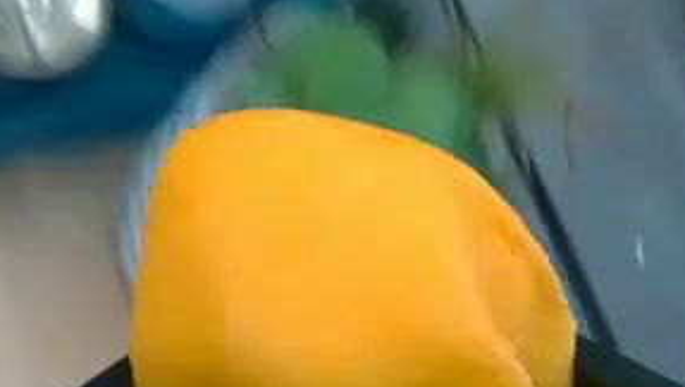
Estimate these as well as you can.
**Could you figure out which of the surface at [531, 287] and the surface at [679, 266] is farther away?**
the surface at [679, 266]

**Estimate the distance between the camera and the surface at [406, 60]. In cm, please.**
28.0 centimeters

**Estimate the distance between the camera and the surface at [297, 249]. In cm, please.**
8.4 centimeters

**Determine the additional camera distance of the surface at [139, 185] over the surface at [352, 72]. In cm, please.**
11.0 centimeters

